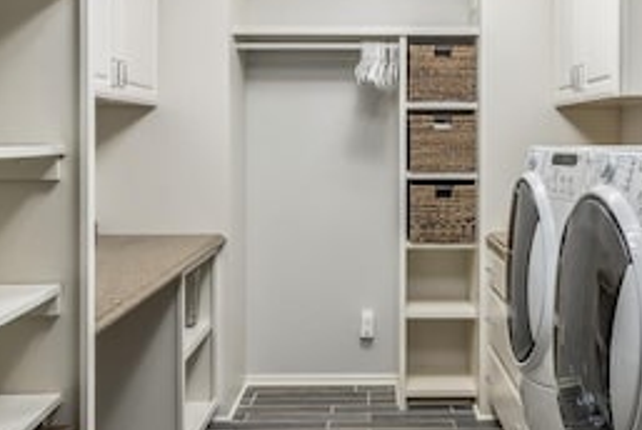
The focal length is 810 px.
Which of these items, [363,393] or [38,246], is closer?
[38,246]

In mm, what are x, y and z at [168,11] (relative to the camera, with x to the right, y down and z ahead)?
(-684, -928, 3712)

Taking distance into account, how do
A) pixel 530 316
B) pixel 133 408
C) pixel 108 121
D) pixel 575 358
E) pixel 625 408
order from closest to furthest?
pixel 625 408 → pixel 575 358 → pixel 530 316 → pixel 133 408 → pixel 108 121

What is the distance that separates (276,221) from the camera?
4300mm

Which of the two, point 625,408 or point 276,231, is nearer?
point 625,408

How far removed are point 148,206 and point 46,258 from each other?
2103 millimetres

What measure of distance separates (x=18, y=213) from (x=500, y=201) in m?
2.51

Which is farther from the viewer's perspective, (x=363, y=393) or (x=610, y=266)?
(x=363, y=393)

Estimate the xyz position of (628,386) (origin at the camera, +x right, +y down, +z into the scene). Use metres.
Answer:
(0.56, 0.31, 1.46)

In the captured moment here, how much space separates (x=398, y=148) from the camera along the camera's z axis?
410 cm

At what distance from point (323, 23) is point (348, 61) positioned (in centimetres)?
24

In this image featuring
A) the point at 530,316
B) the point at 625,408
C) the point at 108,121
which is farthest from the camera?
the point at 108,121

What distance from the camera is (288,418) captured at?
382 cm

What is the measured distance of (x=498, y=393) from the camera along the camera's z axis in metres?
3.38

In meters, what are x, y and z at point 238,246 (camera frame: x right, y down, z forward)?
(-0.39, 0.15, 4.03)

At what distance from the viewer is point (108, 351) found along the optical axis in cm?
313

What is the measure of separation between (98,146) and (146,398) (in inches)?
49.8

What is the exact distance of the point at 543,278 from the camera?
7.22 feet

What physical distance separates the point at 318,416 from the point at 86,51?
256cm

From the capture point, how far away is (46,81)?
168cm

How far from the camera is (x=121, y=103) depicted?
358 centimetres

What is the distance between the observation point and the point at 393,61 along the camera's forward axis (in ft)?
12.8

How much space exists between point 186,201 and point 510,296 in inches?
68.9
